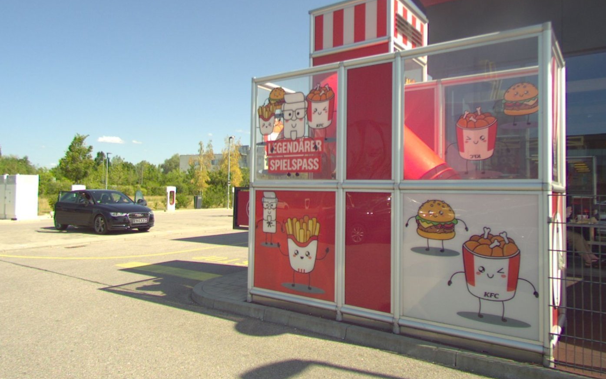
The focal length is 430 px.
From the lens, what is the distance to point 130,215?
540 inches

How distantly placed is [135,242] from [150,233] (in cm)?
190

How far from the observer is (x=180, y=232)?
46.1ft

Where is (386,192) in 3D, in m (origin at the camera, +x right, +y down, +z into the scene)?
(0.78, 0.03, 4.08)

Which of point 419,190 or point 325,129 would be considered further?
point 325,129

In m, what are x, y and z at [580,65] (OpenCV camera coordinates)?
(2.63, -1.14, 4.12)

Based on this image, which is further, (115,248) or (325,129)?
(115,248)

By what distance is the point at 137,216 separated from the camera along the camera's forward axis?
549 inches

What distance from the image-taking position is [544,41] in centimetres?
352

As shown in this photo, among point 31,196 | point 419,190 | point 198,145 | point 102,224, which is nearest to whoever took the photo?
point 419,190

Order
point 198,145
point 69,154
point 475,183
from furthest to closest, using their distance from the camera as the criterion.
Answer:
point 198,145, point 69,154, point 475,183

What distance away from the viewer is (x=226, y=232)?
14.9 meters

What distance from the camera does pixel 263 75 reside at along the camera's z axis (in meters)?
4.90

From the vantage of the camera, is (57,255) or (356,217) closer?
(356,217)

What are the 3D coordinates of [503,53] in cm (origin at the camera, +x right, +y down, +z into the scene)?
(164, -109, 355)

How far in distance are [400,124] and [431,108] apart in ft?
1.35

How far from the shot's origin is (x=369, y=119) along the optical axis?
4.19 meters

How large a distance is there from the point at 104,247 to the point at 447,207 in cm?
920

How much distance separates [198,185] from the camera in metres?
60.1

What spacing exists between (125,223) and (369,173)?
449 inches

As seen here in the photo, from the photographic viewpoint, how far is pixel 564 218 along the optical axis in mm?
3164

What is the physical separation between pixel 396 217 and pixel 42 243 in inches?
404

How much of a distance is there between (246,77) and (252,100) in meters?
0.27
